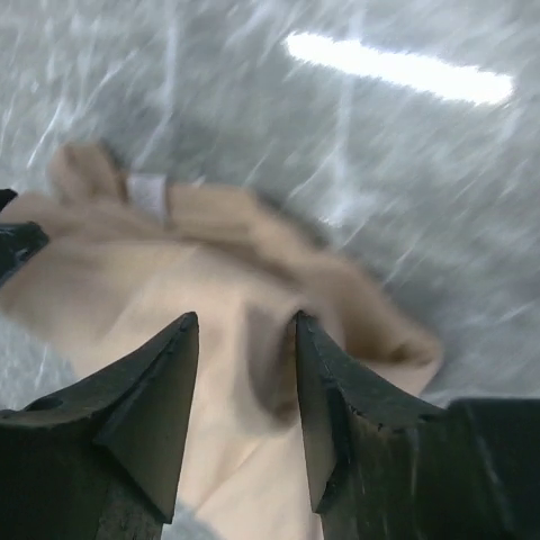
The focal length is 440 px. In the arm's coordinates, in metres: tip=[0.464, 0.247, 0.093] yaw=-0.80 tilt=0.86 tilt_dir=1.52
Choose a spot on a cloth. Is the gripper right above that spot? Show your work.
Cloth: pixel (246, 321)
Where the gripper would land: (277, 307)
Gap right in the picture ≈ -0.008 m
Gap up in the picture ≈ -0.005 m
Picture right, in the arm's axes = (cos(yaw), sin(yaw)) = (cos(-0.80), sin(-0.80)) = (0.697, -0.717)
Picture up, in the arm's axes = (-sin(yaw), cos(yaw)) = (0.717, 0.697)
Move = gap right × picture right + gap up × picture up = -0.008 × (0.697, -0.717) + (-0.005) × (0.717, 0.697) = (-0.009, 0.002) m
New position = tip + move = (0.464, 0.247) + (-0.009, 0.002) = (0.455, 0.249) m
Distance to move = √((-0.009)² + 0.002²) = 0.009 m
Lined up (within 0.02 m)? 0.009 < 0.02, so yes
